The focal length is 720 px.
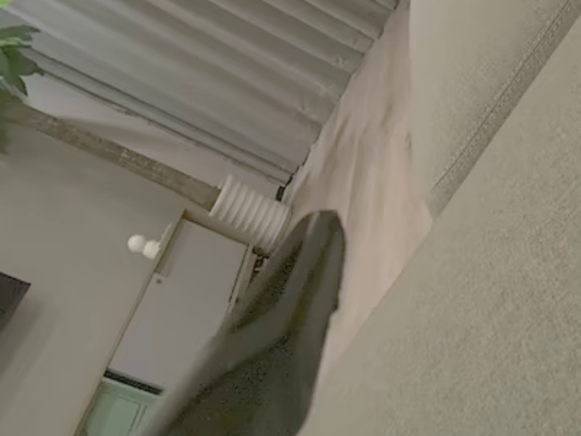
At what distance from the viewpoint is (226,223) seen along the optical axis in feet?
11.359

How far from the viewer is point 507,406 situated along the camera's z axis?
0.266m

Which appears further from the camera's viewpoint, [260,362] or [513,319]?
[513,319]

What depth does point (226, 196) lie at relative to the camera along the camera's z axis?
365.4cm

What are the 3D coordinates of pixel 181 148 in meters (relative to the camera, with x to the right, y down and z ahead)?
(-0.587, -0.396, 4.303)

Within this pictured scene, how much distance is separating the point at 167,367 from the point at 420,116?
2176mm

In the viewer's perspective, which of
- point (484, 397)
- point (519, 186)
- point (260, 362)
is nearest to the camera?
point (260, 362)

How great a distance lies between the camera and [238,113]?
4.217 meters

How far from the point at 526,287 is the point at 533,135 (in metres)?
0.108

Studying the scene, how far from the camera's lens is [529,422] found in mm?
249

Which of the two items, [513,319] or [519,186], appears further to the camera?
[519,186]

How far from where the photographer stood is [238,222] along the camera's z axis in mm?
3610

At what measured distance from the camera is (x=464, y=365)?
31.4 centimetres

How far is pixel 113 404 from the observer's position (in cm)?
255.2

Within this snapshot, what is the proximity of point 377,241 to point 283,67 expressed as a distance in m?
2.184

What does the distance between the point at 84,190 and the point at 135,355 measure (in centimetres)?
128.0

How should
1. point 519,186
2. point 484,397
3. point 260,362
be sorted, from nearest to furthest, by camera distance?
1. point 260,362
2. point 484,397
3. point 519,186

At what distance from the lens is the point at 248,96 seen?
4.154m

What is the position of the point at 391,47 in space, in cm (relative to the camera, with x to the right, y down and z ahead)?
(45.5, -78.5, 325.3)

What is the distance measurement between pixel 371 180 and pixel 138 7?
2092 millimetres

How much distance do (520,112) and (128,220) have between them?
3.424m

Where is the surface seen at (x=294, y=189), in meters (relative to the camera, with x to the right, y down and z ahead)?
(0.032, -0.161, 4.096)
